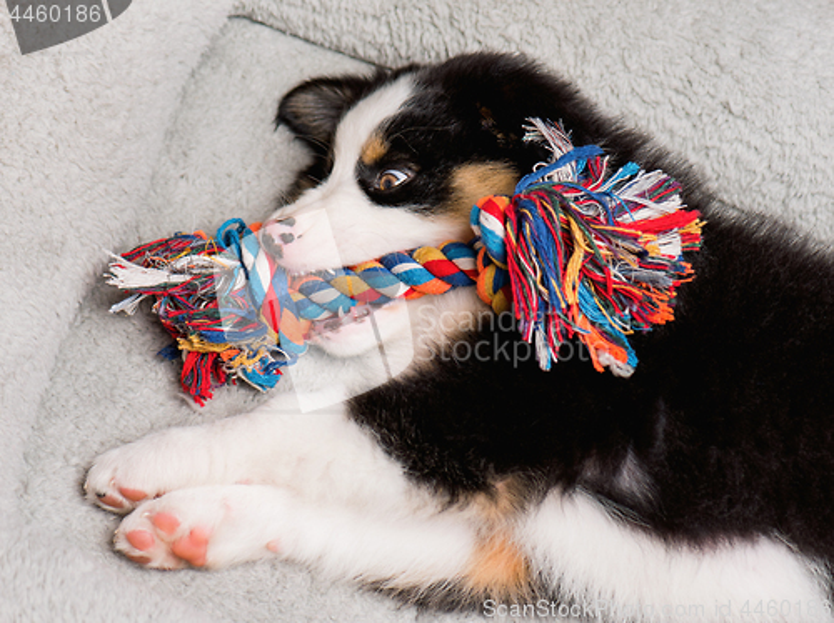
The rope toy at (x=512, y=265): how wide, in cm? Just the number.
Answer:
7
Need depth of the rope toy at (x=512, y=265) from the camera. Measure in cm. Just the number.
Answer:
34
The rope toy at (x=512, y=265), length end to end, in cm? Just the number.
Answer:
22
